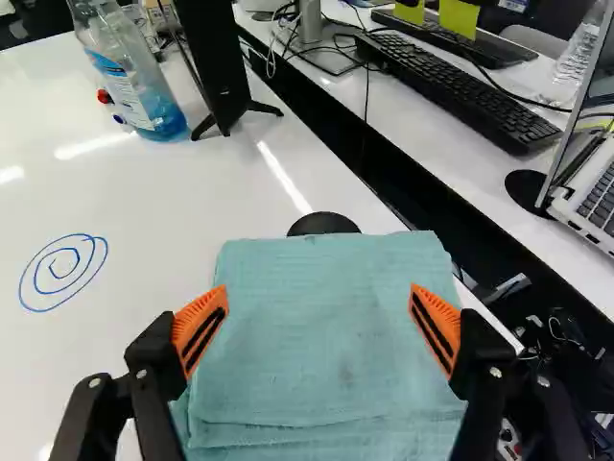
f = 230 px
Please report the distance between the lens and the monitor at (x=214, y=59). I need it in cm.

24.4

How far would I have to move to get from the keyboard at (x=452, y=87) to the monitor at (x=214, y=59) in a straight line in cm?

38.3

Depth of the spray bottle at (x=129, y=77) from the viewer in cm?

27.8

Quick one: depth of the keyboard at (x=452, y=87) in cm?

39.2

